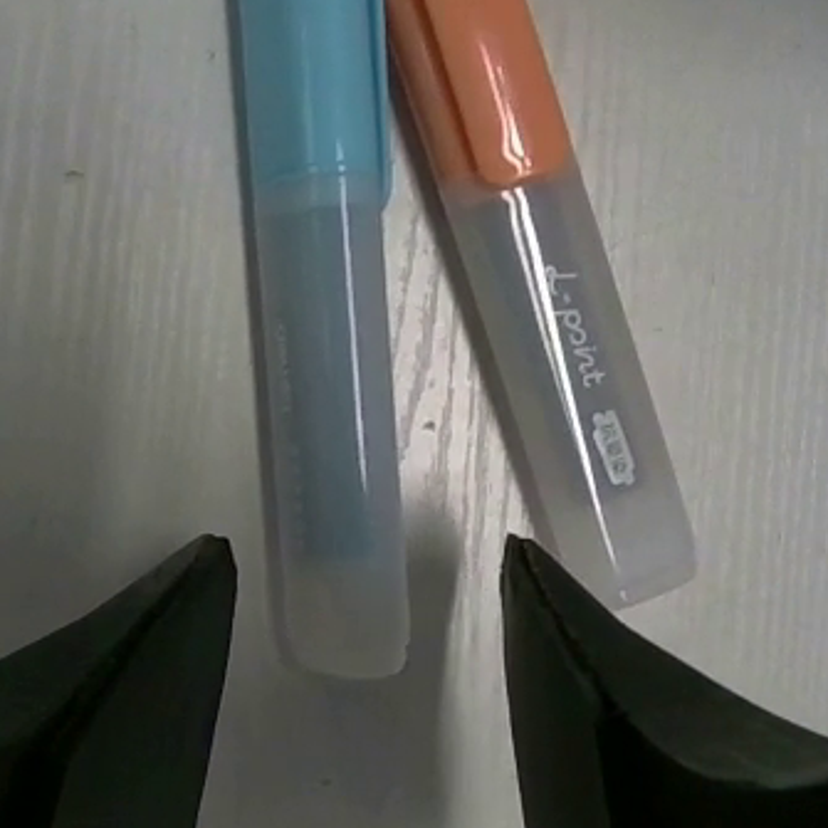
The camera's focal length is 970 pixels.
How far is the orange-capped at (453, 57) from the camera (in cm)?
15.1
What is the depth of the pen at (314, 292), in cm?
15.6
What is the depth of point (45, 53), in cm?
15.5
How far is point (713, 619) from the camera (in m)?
0.179
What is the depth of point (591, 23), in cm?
17.0
